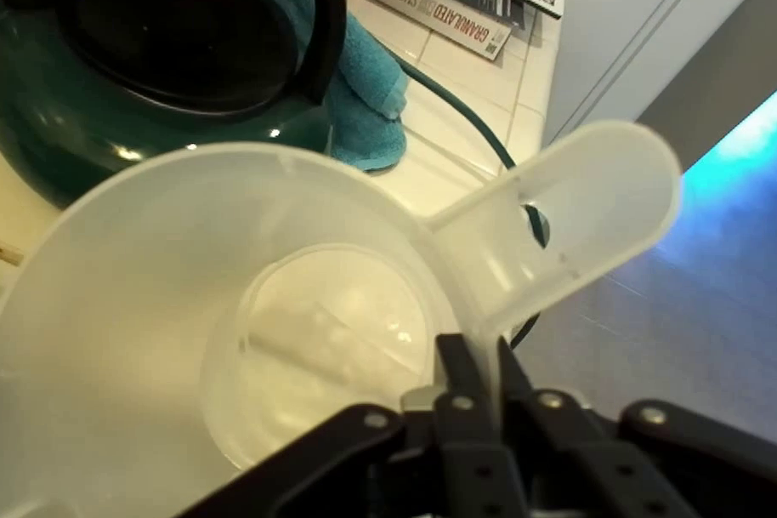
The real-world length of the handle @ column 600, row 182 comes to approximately 6 cm.
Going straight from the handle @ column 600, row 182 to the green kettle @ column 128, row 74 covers 27 cm.
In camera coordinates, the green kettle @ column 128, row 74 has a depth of 33 cm.
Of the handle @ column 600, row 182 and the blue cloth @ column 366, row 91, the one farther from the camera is the blue cloth.
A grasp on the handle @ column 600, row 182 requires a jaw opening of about 3 cm.
